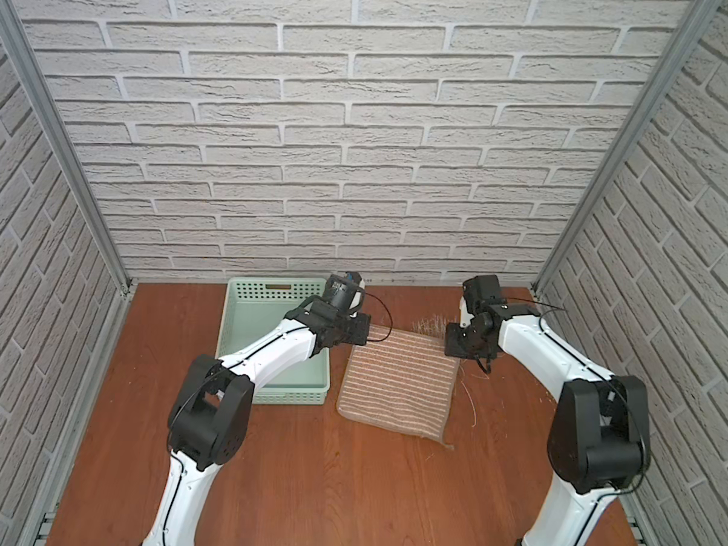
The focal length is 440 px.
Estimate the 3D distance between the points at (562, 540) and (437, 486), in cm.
29.7
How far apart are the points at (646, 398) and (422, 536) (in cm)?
47.4
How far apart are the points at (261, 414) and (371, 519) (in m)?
0.318
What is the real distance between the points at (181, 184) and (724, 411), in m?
1.134
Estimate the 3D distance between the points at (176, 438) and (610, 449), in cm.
54.1
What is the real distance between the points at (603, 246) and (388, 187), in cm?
51.5
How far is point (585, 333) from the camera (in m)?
1.076
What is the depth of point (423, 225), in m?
1.129
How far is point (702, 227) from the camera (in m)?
0.752
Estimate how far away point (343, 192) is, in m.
1.056
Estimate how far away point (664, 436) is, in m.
0.837
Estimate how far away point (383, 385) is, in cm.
101.9
